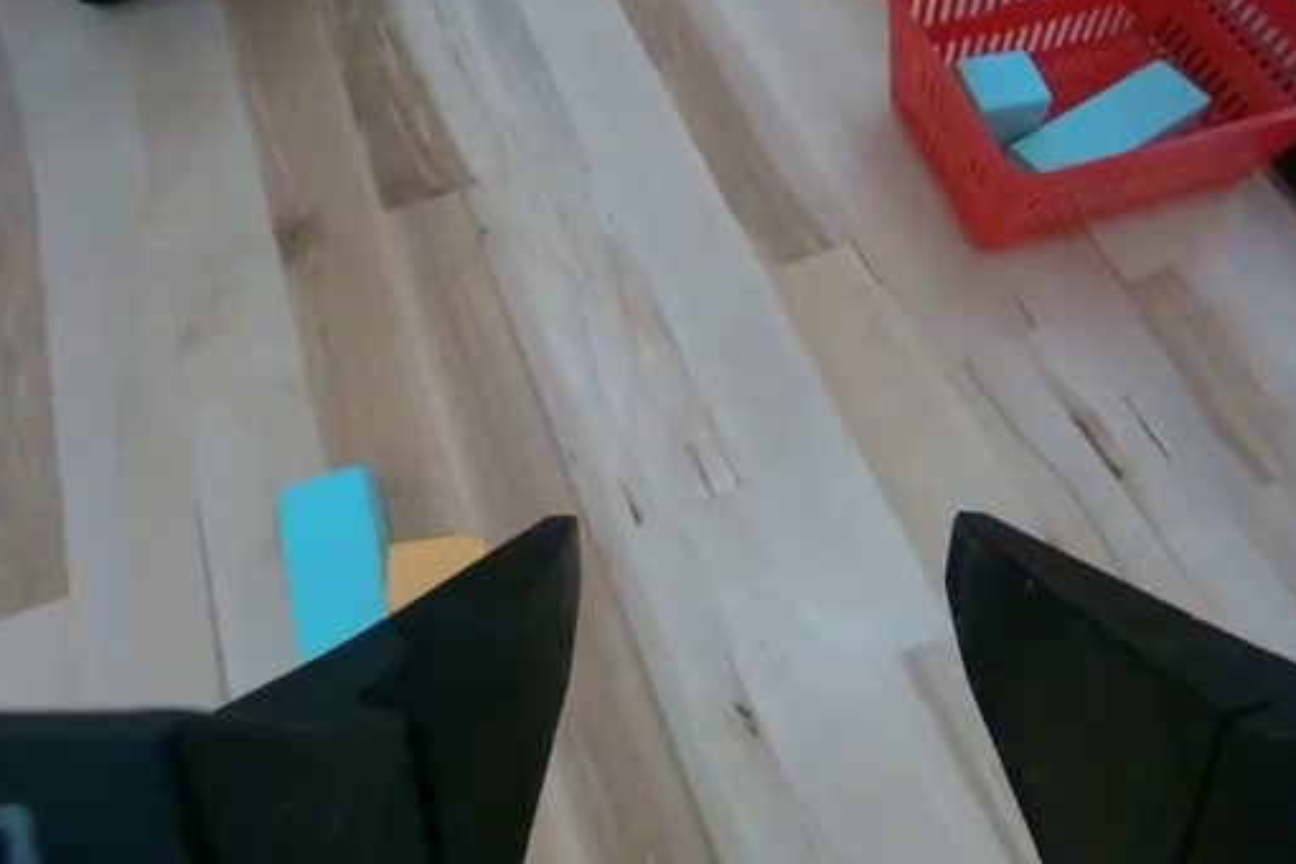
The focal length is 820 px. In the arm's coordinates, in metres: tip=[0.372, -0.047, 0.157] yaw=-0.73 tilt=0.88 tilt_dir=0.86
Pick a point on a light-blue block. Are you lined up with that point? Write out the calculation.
Light-blue block: pixel (1149, 102)
Spot straight below the gripper: (737, 734)
Offset right in the image ≈ 0.174 m
Offset up in the image ≈ 0.240 m
Image right, in the arm's axes = (cos(yaw), sin(yaw)) = (cos(-0.73), sin(-0.73)) = (0.745, -0.667)
Image up, in the arm's axes = (-sin(yaw), cos(yaw)) = (0.667, 0.745)
Move = offset right · image right + offset up · image up = 0.174 · (0.745, -0.667) + 0.240 · (0.667, 0.745) = (0.290, 0.063) m
Goal = tip + move = (0.372, -0.047) + (0.290, 0.063) = (0.662, 0.016) m
Distance to move = √(0.290² + 0.063²) = 0.297 m
Lined up (within 0.02 m)? 0.297 ≥ 0.02, so no
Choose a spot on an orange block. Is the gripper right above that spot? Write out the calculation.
Orange block: pixel (428, 560)
Spot straight below the gripper: (737, 734)
Offset right in the image ≈ -0.090 m
Offset up in the image ≈ 0.043 m
Image right, in the arm's axes = (cos(yaw), sin(yaw)) = (cos(-0.73), sin(-0.73)) = (0.745, -0.667)
Image up, in the arm's axes = (-sin(yaw), cos(yaw)) = (0.667, 0.745)
Move = offset right · image right + offset up · image up = -0.090 · (0.745, -0.667) + 0.043 · (0.667, 0.745) = (-0.038, 0.092) m
Goal = tip + move = (0.372, -0.047) + (-0.038, 0.092) = (0.334, 0.045) m
Distance to move = √((-0.038)² + 0.092²) = 0.100 m
Lined up (within 0.02 m)? 0.100 ≥ 0.02, so no
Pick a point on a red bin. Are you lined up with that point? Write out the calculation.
Red bin: pixel (1104, 11)
Spot straight below the gripper: (737, 734)
Offset right in the image ≈ 0.166 m
Offset up in the image ≈ 0.292 m
Image right, in the arm's axes = (cos(yaw), sin(yaw)) = (cos(-0.73), sin(-0.73)) = (0.745, -0.667)
Image up, in the arm's axes = (-sin(yaw), cos(yaw)) = (0.667, 0.745)
Move = offset right · image right + offset up · image up = 0.166 · (0.745, -0.667) + 0.292 · (0.667, 0.745) = (0.318, 0.107) m
Goal = tip + move = (0.372, -0.047) + (0.318, 0.107) = (0.690, 0.060) m
Distance to move = √(0.318² + 0.107²) = 0.336 m
Lined up (within 0.02 m)? 0.336 ≥ 0.02, so no
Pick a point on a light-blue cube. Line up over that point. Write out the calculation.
Light-blue cube: pixel (1002, 77)
Spot straight below the gripper: (737, 734)
Offset right in the image ≈ 0.107 m
Offset up in the image ≈ 0.236 m
Image right, in the arm's axes = (cos(yaw), sin(yaw)) = (cos(-0.73), sin(-0.73)) = (0.745, -0.667)
Image up, in the arm's axes = (-sin(yaw), cos(yaw)) = (0.667, 0.745)
Move = offset right · image right + offset up · image up = 0.107 · (0.745, -0.667) + 0.236 · (0.667, 0.745) = (0.237, 0.104) m
Goal = tip + move = (0.372, -0.047) + (0.237, 0.104) = (0.609, 0.057) m
Distance to move = √(0.237² + 0.104²) = 0.259 m
Lined up to begin with (within 0.02 m)? 0.259 ≥ 0.02, so no
